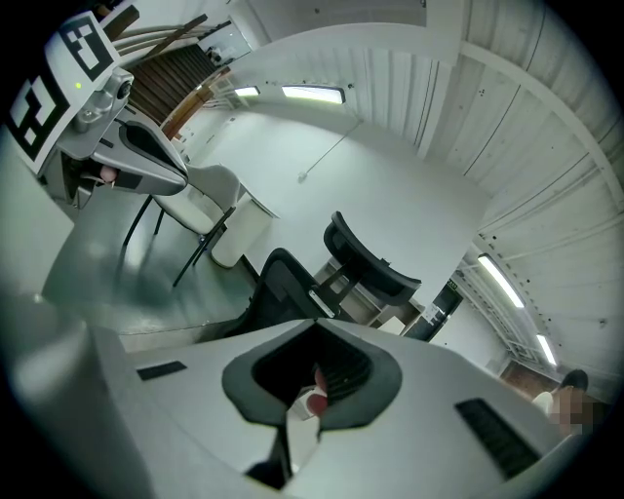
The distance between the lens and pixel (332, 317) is 34.8 centimeters.
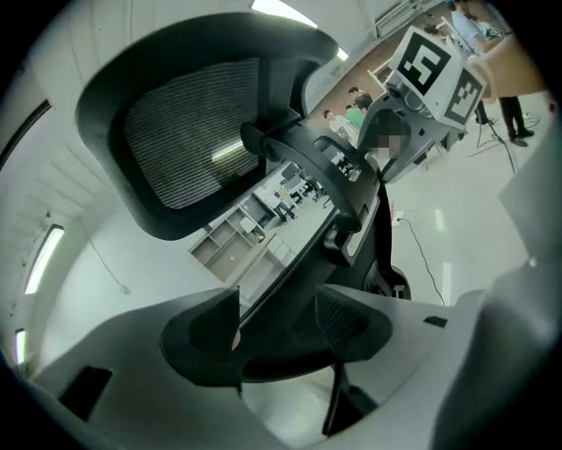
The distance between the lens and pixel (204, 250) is 150.4 centimeters.
